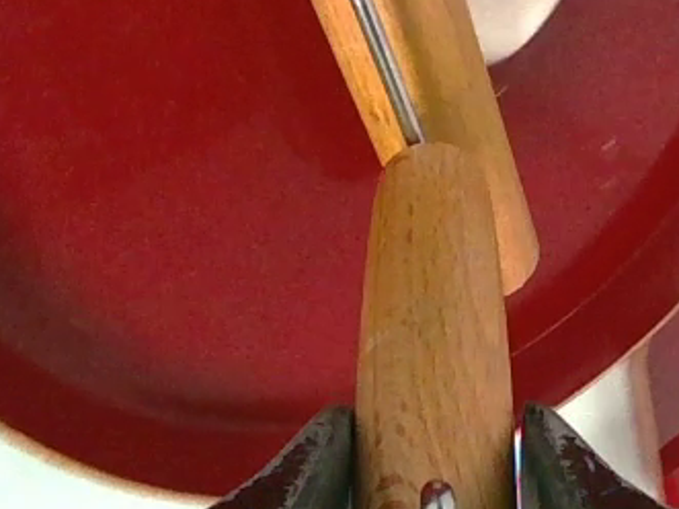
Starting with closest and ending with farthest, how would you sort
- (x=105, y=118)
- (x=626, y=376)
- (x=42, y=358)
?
(x=105, y=118)
(x=42, y=358)
(x=626, y=376)

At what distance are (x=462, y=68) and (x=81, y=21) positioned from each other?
0.08m

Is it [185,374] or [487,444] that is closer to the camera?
[487,444]

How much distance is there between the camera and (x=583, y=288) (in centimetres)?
31.9

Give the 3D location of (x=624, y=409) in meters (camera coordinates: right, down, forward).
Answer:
(0.130, 0.070, 0.387)

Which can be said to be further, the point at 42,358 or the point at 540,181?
the point at 540,181

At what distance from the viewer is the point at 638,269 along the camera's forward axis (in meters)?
0.32

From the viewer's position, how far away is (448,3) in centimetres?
17.6

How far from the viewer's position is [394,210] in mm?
161

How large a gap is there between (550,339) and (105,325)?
159 mm

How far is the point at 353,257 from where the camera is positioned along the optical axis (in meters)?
0.27

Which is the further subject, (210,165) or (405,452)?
(210,165)

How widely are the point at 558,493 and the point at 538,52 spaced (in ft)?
0.62

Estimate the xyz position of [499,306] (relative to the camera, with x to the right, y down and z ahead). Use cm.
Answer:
(2.7, 0.9, 14.7)

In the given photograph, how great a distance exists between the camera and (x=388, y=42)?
0.18m

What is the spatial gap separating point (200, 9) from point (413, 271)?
0.10 meters

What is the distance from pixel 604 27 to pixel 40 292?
0.18 meters

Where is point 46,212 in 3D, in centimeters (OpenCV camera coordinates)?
(-6.7, -0.9, 21.5)

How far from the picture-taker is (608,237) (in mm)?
316

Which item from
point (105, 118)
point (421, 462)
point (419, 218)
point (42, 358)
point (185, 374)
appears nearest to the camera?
point (421, 462)

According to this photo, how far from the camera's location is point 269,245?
249 millimetres

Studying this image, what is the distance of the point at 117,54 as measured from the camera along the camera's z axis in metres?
0.20
